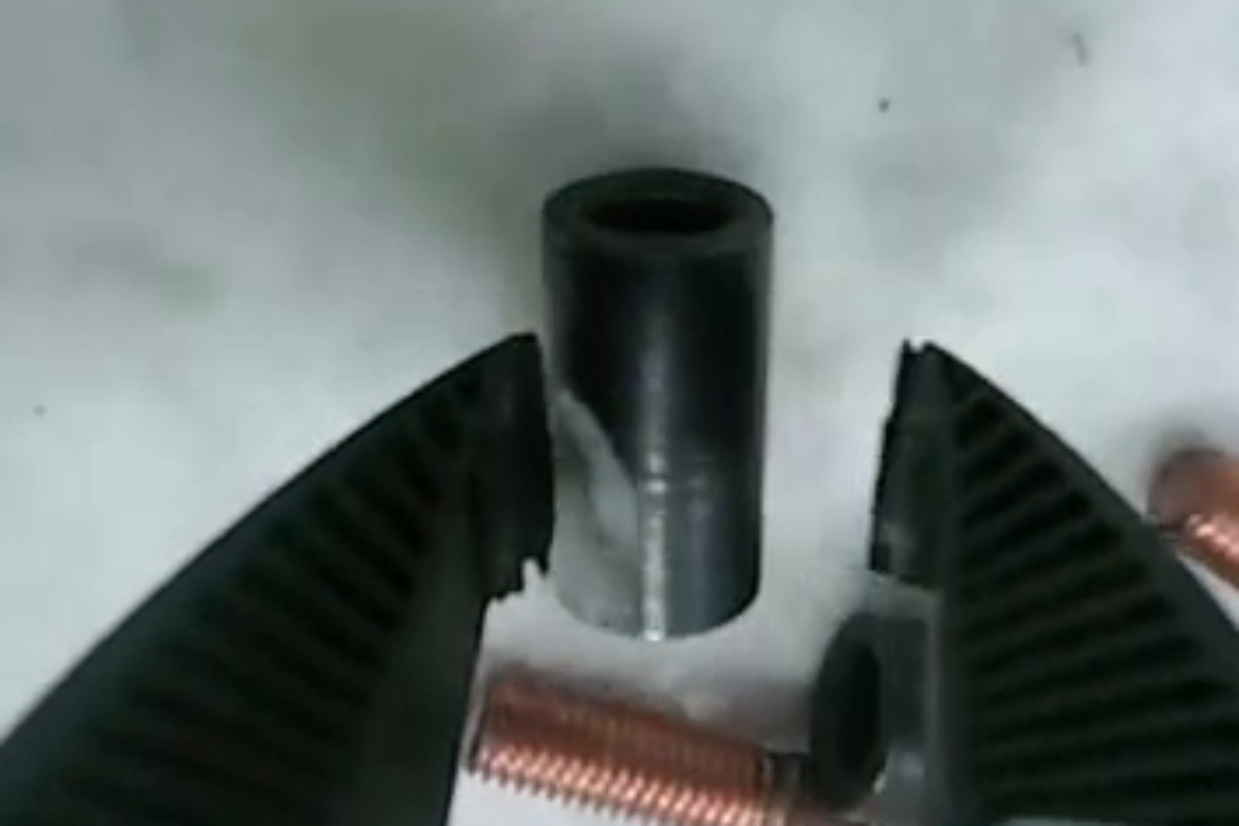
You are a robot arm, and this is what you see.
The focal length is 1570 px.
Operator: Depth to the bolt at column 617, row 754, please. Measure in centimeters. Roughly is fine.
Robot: around 16 centimeters
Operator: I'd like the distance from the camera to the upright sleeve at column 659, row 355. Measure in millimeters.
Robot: around 127 millimeters
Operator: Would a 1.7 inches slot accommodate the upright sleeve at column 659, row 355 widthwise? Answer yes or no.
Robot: yes
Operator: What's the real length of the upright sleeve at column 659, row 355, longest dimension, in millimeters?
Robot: around 40 millimeters
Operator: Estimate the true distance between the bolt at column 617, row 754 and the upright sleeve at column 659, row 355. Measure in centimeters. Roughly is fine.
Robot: around 5 centimeters
